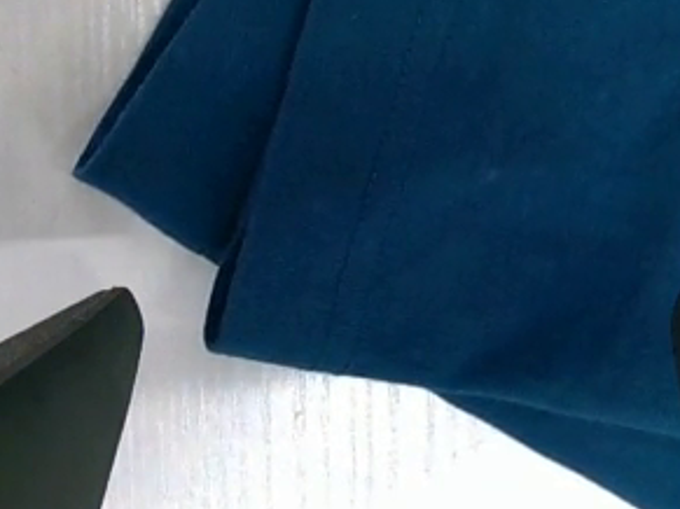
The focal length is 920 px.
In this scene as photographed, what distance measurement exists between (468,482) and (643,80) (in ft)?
0.29

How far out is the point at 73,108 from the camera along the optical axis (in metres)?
0.16

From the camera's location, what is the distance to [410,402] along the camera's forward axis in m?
0.19

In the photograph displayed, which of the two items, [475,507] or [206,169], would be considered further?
[475,507]

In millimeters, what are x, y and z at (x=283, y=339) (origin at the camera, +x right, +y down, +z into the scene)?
(-10, 16, 172)

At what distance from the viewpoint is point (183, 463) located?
0.18 meters

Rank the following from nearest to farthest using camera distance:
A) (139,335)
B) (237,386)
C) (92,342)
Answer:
(92,342)
(139,335)
(237,386)

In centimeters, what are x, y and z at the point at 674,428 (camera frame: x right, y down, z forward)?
(6.9, 3.6, 18.7)

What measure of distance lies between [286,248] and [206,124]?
0.085ft

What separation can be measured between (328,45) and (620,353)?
84 mm

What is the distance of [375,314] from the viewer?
17.3cm

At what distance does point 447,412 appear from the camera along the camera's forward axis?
188mm

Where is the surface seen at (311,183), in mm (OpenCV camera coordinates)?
(-5, -13, 165)

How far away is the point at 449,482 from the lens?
193 millimetres

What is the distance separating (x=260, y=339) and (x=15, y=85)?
0.06 meters

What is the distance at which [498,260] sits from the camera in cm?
17.4

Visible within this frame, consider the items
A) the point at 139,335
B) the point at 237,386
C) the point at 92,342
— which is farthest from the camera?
the point at 237,386

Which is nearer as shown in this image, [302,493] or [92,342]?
[92,342]

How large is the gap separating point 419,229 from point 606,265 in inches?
1.52

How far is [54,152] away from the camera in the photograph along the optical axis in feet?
0.54

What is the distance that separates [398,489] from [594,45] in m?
0.10

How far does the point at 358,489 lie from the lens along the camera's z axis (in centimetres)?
19.0
